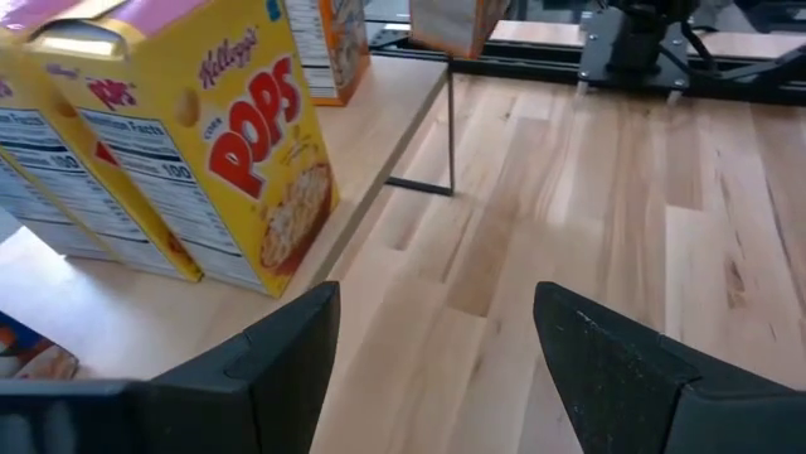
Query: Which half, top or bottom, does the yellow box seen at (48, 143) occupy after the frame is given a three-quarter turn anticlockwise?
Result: Top
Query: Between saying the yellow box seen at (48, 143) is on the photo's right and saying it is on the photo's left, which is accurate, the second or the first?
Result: The second
